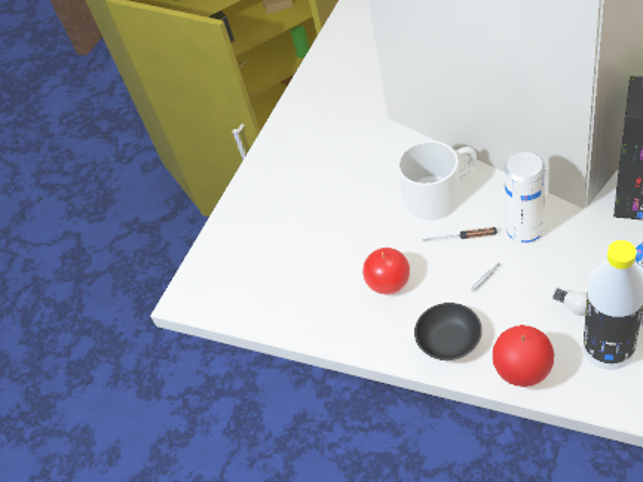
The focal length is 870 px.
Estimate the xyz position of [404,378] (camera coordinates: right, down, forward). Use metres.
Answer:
(0.105, 0.174, 1.095)

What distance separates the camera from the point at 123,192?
8.070 ft

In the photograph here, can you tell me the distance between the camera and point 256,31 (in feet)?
6.95

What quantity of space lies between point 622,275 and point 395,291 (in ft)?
1.07

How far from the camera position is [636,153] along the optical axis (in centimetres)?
107.8

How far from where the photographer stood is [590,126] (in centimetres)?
108.2

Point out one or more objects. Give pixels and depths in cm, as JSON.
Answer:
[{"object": "bulb", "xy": [572, 300], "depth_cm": 108.5}, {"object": "can", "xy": [524, 196], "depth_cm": 110.6}, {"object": "bottle", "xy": [614, 307], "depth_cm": 94.1}]

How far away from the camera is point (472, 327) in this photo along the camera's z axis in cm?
110.5

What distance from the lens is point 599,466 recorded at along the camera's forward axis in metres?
1.72

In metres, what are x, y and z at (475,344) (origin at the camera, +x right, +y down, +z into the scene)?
(0.192, 0.129, 1.075)

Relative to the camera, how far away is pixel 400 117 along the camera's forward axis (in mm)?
1363

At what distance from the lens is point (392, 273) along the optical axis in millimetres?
1134
